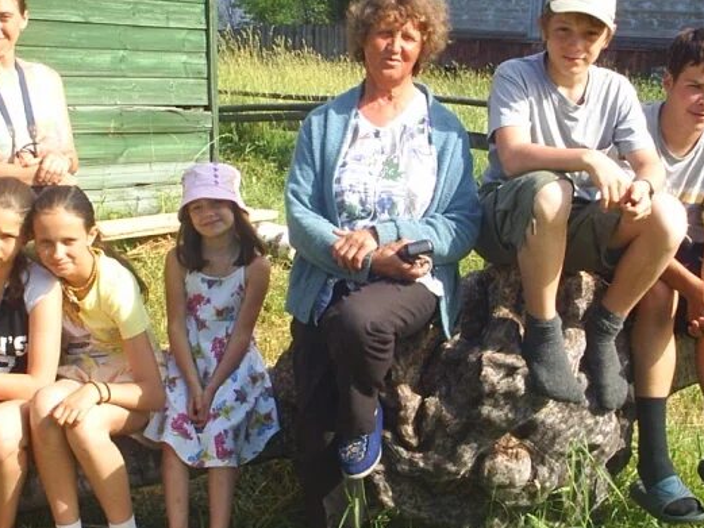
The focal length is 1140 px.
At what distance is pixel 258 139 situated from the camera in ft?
35.3

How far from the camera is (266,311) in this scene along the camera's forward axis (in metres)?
6.12

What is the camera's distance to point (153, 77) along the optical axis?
25.9 feet

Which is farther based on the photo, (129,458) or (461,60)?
(461,60)

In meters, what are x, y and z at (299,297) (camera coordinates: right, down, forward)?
(-0.15, 0.10, 3.35)

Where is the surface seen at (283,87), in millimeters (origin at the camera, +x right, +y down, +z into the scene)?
(-855, -2197, 14134)

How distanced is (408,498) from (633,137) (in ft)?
4.08

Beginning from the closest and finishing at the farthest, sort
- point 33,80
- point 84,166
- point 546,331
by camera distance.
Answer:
point 546,331 → point 33,80 → point 84,166

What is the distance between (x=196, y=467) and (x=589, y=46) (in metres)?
1.75

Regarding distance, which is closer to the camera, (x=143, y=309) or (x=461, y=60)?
(x=143, y=309)

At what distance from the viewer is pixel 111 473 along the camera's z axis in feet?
11.1

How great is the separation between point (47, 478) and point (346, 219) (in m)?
1.16

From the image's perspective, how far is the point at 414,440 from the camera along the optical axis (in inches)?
132

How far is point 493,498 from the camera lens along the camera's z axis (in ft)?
11.0

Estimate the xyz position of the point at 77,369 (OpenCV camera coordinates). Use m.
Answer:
(-0.85, 0.33, 3.56)

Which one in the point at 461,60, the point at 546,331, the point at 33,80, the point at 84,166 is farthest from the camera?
the point at 461,60

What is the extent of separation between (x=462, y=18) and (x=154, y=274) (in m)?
16.3

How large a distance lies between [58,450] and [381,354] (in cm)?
102

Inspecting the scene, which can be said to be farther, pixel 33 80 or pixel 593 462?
pixel 33 80

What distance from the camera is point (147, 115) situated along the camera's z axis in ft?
25.9

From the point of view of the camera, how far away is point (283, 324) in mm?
5943

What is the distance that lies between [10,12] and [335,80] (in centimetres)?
1136

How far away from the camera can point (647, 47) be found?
1905 centimetres
